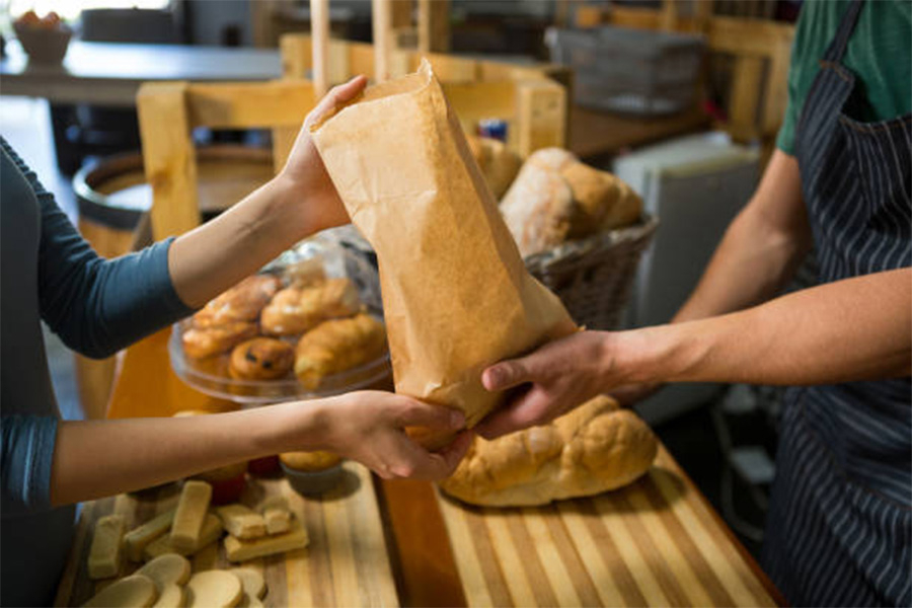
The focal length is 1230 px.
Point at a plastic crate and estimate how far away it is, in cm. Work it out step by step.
Location: (630, 69)
Opposite edges: (551, 55), (695, 79)
Size in the image = √((695 − 551)² + (79 − 55)²) = 146 px
Physical size ≈ 36.7 cm
Distance = focal length × physical size / size in the image = 1230 × 36.7 / 146 = 309.2 cm
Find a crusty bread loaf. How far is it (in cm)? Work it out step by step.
Location: (557, 459)
Opposite edges: (442, 487), (653, 435)
Size in the image = √((653 − 442)² + (487 − 435)²) = 217 px
Physical size ≈ 24.0 cm
Distance = focal length × physical size / size in the image = 1230 × 24.0 / 217 = 136.0 cm
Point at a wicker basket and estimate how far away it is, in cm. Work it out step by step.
Location: (595, 273)
Opposite edges: (558, 296), (658, 224)
Size in the image = √((658 − 558)² + (296 − 224)²) = 123 px
Physical size ≈ 16.4 cm
Distance = focal length × physical size / size in the image = 1230 × 16.4 / 123 = 164.0 cm
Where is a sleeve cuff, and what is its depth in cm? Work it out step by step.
Location: (165, 280)
Opposite edges: (155, 243), (176, 317)
Size in the image = √((176 − 155)² + (317 − 243)²) = 77 px
Physical size ≈ 8.1 cm
Distance = focal length × physical size / size in the image = 1230 × 8.1 / 77 = 129.4 cm
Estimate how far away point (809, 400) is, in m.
1.54
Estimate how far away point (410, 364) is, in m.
1.17
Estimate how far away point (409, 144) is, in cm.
112.1
